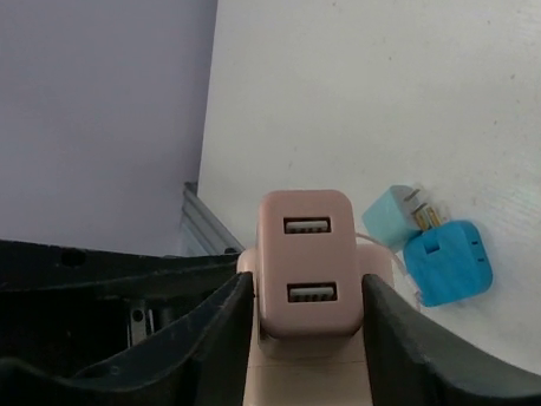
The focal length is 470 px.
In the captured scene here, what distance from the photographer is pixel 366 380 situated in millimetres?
144

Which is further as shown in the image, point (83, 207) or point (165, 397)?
point (83, 207)

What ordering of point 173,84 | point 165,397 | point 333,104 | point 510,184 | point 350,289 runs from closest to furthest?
point 165,397
point 350,289
point 510,184
point 333,104
point 173,84

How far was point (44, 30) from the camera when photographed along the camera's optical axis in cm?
63.2

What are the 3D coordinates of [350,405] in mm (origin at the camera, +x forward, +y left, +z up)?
(144, -26, -65)

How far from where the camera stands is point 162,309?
0.724 ft

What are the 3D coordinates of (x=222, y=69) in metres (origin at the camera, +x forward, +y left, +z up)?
(0.679, 0.067, 0.190)

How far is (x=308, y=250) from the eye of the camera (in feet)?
0.391

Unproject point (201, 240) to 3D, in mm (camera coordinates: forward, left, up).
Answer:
(777, 112, -62)

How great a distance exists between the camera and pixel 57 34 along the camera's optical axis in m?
0.640

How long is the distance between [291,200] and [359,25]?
347 mm

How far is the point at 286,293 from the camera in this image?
11.6 centimetres

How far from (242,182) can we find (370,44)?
0.290 meters

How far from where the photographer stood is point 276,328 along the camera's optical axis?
0.116 m

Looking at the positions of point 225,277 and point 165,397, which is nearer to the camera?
point 165,397

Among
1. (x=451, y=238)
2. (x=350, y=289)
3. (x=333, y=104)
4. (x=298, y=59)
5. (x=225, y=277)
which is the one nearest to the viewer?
(x=350, y=289)

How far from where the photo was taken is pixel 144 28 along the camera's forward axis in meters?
0.687

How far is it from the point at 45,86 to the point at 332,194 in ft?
2.097

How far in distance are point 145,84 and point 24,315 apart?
0.580m

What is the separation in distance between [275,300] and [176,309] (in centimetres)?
12.1

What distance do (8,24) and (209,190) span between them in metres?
0.334

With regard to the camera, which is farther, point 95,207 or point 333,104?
point 95,207

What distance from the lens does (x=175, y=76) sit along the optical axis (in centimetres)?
73.4
